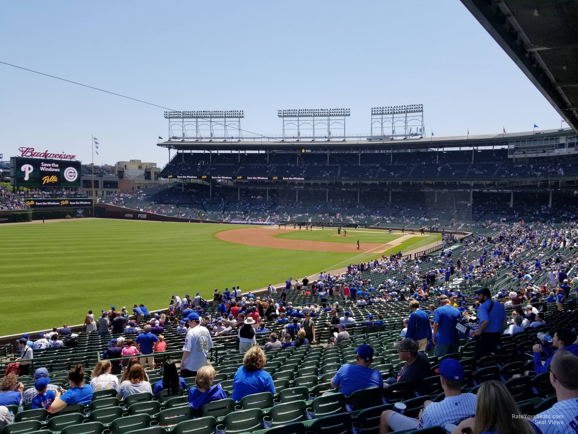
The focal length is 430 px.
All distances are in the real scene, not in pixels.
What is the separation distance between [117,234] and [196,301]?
110ft

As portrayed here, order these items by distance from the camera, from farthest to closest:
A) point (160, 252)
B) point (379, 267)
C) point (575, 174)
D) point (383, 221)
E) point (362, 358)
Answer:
point (383, 221) → point (575, 174) → point (160, 252) → point (379, 267) → point (362, 358)

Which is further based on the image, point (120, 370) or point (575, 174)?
point (575, 174)

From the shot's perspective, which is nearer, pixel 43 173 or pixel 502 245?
pixel 502 245

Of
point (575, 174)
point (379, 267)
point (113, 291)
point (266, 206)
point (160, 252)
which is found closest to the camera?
point (113, 291)

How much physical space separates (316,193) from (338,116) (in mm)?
14890

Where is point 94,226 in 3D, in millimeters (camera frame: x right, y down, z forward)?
(-25682, 1223, 56406)

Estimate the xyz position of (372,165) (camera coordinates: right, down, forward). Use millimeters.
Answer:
(15124, -9309, 77062)

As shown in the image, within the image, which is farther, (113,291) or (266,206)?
(266,206)

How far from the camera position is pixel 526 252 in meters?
31.2

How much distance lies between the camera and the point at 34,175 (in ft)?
202

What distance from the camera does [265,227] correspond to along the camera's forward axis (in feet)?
212

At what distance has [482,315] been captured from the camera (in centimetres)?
677

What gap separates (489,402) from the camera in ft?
9.12

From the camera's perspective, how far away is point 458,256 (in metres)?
32.1

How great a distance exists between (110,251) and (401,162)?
54667 mm

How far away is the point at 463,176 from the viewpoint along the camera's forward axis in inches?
2606

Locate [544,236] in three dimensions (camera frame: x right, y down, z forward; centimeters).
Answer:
(2236, 170, 3747)

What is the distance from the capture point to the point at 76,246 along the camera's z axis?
123 ft

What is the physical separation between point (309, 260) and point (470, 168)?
43.5m

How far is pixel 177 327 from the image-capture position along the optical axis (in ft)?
45.4

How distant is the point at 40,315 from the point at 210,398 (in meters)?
15.9

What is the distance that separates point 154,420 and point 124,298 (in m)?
17.3
